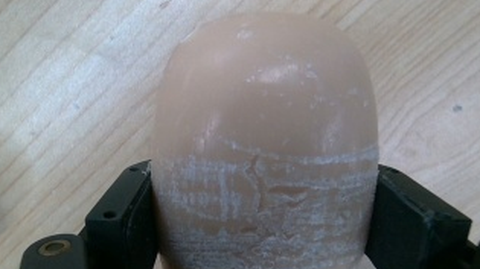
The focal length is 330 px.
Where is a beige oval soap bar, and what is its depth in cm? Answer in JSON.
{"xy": [264, 160], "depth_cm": 6.2}
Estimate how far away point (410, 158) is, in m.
0.12
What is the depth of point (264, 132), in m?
0.06
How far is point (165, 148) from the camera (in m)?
0.07
